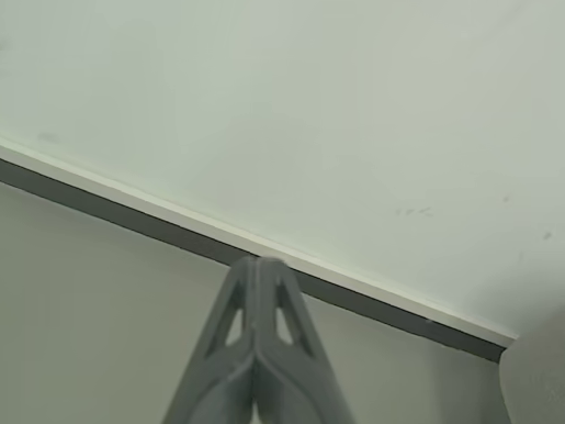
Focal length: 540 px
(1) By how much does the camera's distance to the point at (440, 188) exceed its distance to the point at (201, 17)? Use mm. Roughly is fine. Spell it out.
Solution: one hundred twenty-five millimetres
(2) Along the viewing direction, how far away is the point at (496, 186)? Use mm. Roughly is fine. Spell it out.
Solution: seven hundred thirteen millimetres
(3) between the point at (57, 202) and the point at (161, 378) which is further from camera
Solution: the point at (57, 202)
